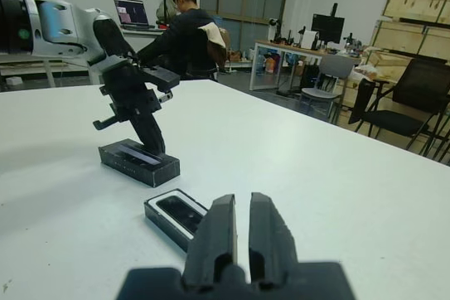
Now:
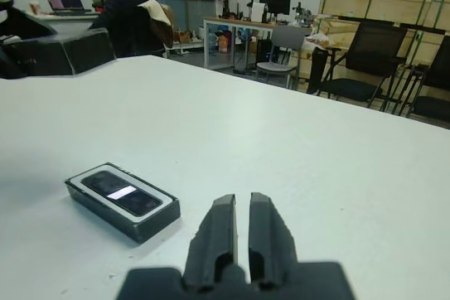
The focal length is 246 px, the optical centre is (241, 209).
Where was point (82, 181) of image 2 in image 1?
[157, 204]
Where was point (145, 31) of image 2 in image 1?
[201, 52]
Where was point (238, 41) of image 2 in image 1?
[285, 64]
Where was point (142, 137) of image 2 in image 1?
[201, 163]
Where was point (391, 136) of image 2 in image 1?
[437, 187]
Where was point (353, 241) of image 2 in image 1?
[393, 293]
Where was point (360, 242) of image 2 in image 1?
[399, 295]
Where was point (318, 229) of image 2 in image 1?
[359, 276]
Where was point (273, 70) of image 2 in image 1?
[316, 96]
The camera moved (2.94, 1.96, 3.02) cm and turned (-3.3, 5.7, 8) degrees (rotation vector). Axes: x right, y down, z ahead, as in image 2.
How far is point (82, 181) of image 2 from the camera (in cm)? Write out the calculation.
Same point in image 1: (157, 204)
Lens distortion: small
Corrected for the turn = (157, 204) rotated by (3.3, -5.7, -8) degrees = (128, 203)
Disparity in x = 128 - 82 = 46 px
Pixels from centre = 128 - 241 = -113 px
Depth = (focal length × move right - pixels from centre × move ahead) / disparity = (246 × 2.94 - (-113) × 3.02) / 46 = (723.24 - (-341.26)) / 46 = 1064.5 / 46 = 23.1 cm
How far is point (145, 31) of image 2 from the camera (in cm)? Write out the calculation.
Same point in image 1: (201, 52)
Lens distortion: small
Corrected for the turn = (201, 52) rotated by (3.3, -5.7, -8) degrees = (149, 36)
Disparity in y = 36 - 31 = 5 px, too small to triangulate
Depth by eye ≈ 178.4 cm
